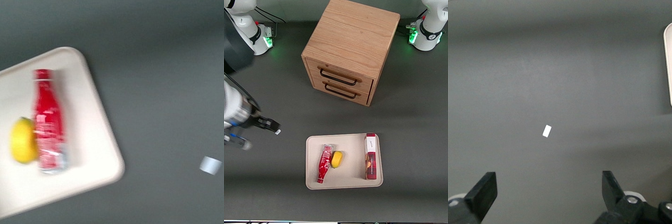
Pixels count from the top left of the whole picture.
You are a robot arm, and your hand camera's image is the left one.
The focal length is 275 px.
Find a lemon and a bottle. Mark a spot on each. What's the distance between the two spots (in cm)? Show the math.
Lemon: at (23, 141), depth: about 48.8 cm
Bottle: at (48, 127), depth: about 48.9 cm
Difference across the image: about 5.2 cm
Depth difference = 48.9 - 48.8 = 0.1 cm
Total distance = sqrt(difference across the image^2 + depth difference^2) = sqrt(5.2^2 + 0.1^2) = 5.2 cm
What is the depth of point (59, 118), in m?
0.499
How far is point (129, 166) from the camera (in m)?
0.535
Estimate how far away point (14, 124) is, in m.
0.494
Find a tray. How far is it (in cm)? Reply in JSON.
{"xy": [101, 157], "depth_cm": 53.3}
